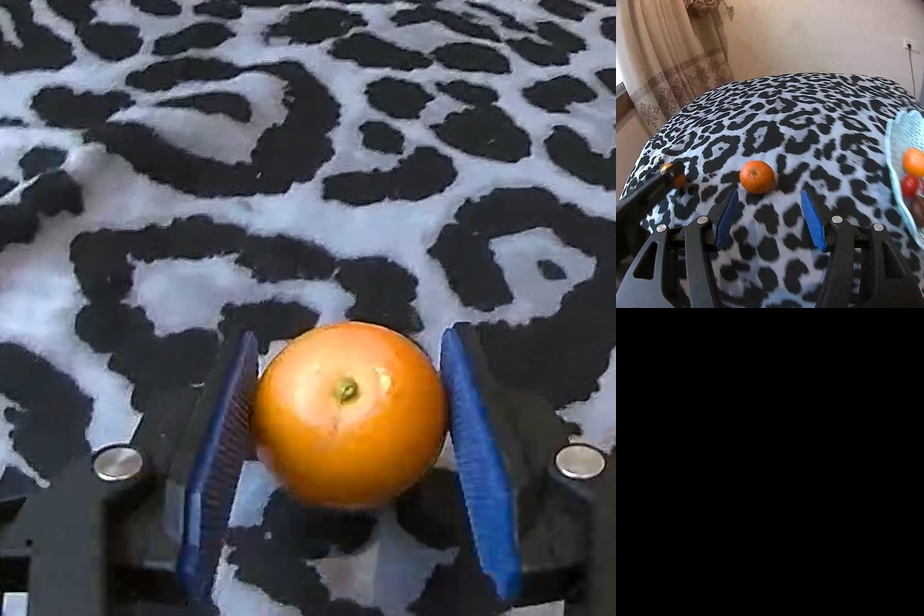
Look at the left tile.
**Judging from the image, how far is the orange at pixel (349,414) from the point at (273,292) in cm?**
6.6

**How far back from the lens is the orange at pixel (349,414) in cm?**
10.5

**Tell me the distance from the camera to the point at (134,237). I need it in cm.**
16.7

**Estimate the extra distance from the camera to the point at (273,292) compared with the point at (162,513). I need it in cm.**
8.6

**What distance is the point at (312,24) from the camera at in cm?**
23.4

